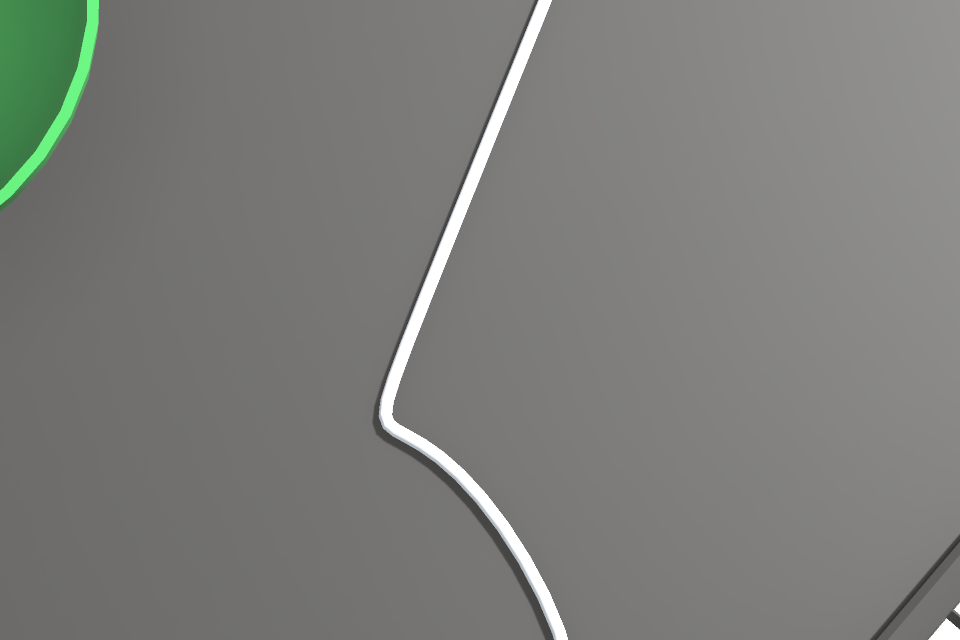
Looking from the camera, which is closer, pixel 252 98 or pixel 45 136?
pixel 45 136

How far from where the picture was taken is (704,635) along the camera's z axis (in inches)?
25.31

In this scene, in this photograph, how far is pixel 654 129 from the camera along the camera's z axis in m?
0.671

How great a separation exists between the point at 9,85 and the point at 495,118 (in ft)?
0.429

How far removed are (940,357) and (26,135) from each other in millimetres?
248

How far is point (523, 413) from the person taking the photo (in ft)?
2.149

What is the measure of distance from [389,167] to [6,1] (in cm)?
11.3

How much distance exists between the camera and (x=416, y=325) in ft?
2.155

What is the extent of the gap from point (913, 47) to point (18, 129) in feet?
0.793

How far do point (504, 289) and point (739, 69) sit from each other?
88mm

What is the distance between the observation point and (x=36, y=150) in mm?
625

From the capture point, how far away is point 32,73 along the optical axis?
2.175 ft

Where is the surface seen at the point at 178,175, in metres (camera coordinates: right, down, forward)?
(-0.081, -0.039, 0.669)

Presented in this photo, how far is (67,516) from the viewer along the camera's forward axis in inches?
25.59

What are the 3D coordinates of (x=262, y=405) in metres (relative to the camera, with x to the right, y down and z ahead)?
(-0.057, 0.023, 0.656)

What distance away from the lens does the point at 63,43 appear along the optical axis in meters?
0.656

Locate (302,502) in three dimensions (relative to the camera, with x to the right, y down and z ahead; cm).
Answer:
(-4.6, 4.8, 65.1)

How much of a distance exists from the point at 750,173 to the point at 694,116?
2.2 centimetres

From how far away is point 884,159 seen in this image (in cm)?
66.9
